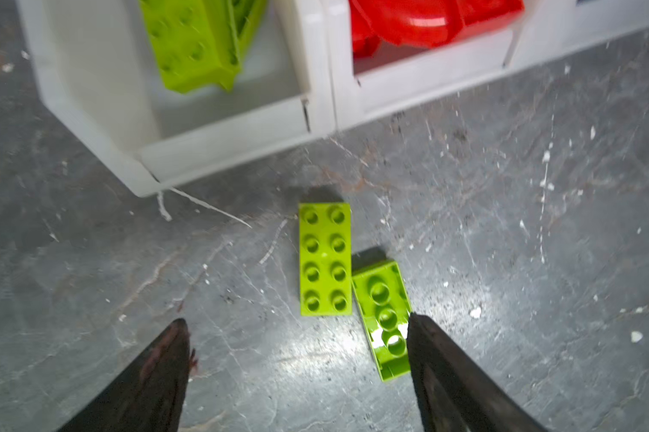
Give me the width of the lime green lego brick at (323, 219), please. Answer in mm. 31 mm
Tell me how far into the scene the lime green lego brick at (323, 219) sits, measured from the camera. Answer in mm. 175 mm
